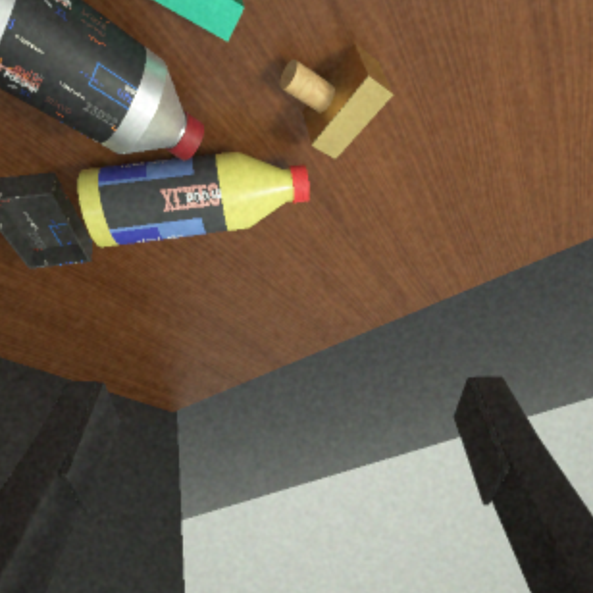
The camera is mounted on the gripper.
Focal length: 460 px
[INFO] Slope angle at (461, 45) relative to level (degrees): 0
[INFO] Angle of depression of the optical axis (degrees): 34
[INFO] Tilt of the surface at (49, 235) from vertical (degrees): 89
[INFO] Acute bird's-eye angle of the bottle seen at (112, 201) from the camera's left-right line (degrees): 0
